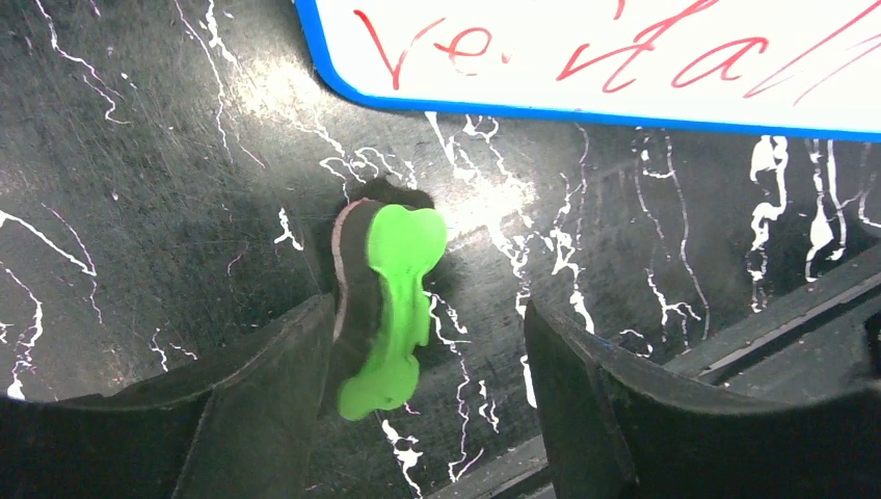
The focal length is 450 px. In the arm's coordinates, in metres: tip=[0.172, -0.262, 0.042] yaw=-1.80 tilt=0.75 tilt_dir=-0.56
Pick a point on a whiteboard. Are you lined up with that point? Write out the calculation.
Whiteboard: pixel (750, 67)
Spot straight below the gripper: (424, 306)
Gap right in the picture ≈ 0.091 m
Gap up in the picture ≈ 0.075 m
Picture right, in the arm's axes = (cos(yaw), sin(yaw)) = (cos(-1.80), sin(-1.80)) = (-0.227, -0.974)
Picture up, in the arm's axes = (-sin(yaw), cos(yaw)) = (0.974, -0.227)
Move = gap right × picture right + gap up × picture up = 0.091 × (-0.227, -0.974) + 0.075 × (0.974, -0.227) = (0.052, -0.106) m
New position = tip + move = (0.172, -0.262) + (0.052, -0.106) = (0.224, -0.368) m
Length of the move = √(0.052² + (-0.106)²) = 0.118 m
Lined up (within 0.02 m)? 0.118 ≥ 0.02, so no
